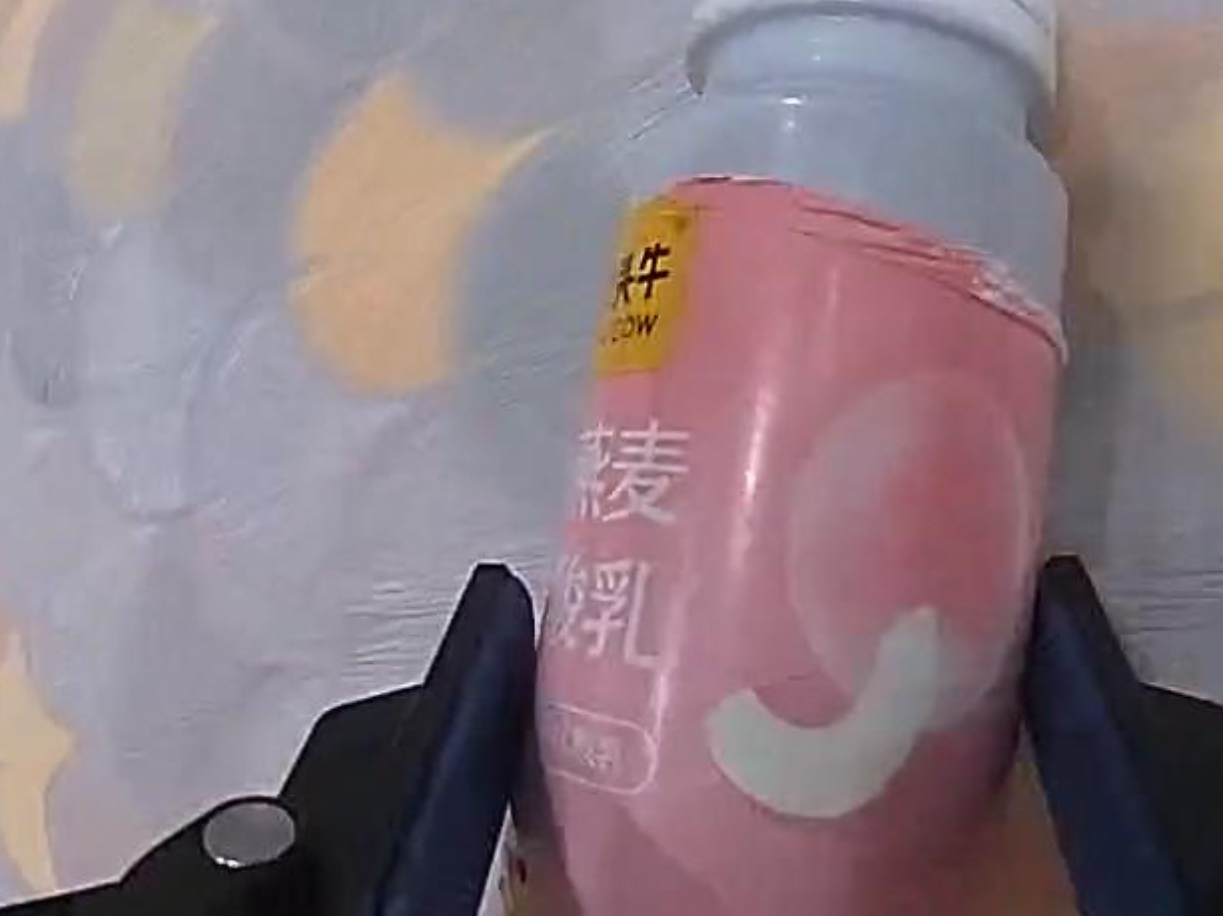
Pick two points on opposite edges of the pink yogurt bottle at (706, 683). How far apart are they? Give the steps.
Actual span ~ 4.1 cm
Edges: (541, 657), (1012, 733)
Apparent span = sqrt((1012 - 541)**2 + (733 - 657)**2) = 477 px
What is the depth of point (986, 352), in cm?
10.5
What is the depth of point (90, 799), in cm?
20.5
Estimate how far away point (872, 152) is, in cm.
10.9
